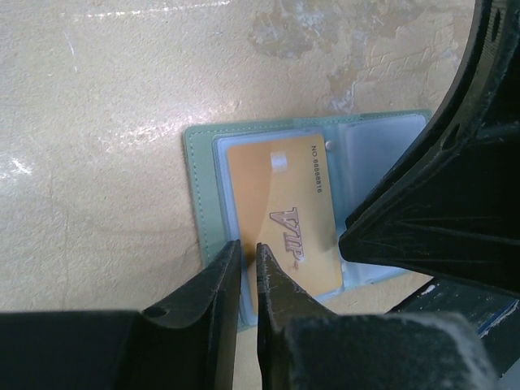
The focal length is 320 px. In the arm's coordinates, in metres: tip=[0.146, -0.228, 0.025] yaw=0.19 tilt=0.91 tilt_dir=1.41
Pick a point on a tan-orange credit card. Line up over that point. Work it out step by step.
Tan-orange credit card: at (279, 176)
Where the gripper would land: (247, 249)
Offset right in the image ≈ 0.018 m
Offset up in the image ≈ 0.035 m
Image right, in the arm's axes = (cos(yaw), sin(yaw)) = (cos(0.19), sin(0.19)) = (0.982, 0.189)
Image up, in the arm's axes = (-sin(yaw), cos(yaw)) = (-0.189, 0.982)
Move = offset right · image right + offset up · image up = 0.018 · (0.982, 0.189) + 0.035 · (-0.189, 0.982) = (0.011, 0.038) m
Goal = tip + move = (0.146, -0.228) + (0.011, 0.038) = (0.157, -0.190) m
Distance to move = √(0.011² + 0.038²) = 0.040 m
Lined up before moving (within 0.02 m)? 0.040 ≥ 0.02, so no
